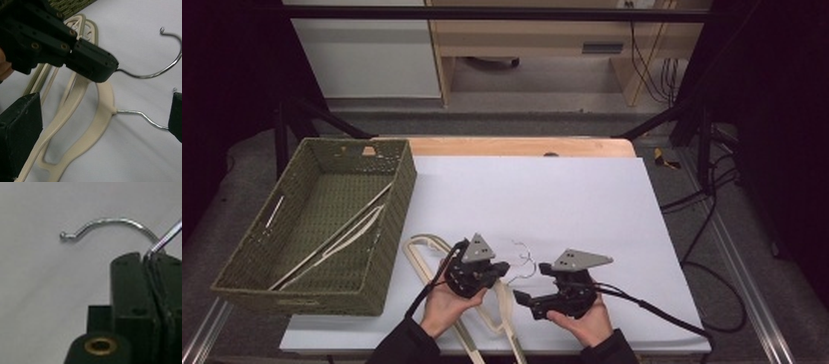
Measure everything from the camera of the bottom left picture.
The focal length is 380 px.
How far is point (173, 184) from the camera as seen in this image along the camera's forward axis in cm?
21.5

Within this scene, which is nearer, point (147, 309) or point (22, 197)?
point (147, 309)

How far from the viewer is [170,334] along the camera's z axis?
0.08 metres

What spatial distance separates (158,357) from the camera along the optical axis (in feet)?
0.27

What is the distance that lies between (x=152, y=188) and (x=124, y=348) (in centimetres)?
15.7

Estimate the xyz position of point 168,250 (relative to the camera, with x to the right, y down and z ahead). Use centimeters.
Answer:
(3.9, -1.2, 19.1)

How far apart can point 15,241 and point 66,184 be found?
0.151ft

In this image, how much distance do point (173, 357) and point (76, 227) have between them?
0.13 meters

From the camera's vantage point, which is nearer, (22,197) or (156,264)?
(156,264)

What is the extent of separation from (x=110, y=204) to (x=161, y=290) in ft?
0.40

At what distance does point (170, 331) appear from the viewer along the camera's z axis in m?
0.08

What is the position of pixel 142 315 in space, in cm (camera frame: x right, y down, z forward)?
(1.1, 0.9, 8.1)

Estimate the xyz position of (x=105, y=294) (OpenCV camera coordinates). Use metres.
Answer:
(0.007, 0.010, 0.176)

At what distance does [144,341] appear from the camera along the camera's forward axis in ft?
0.26

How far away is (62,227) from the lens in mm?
195

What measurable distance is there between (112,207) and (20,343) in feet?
0.28

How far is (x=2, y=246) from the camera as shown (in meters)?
0.19

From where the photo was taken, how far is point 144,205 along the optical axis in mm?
205

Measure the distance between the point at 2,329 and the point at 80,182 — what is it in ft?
0.31

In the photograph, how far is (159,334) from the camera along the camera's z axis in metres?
0.08
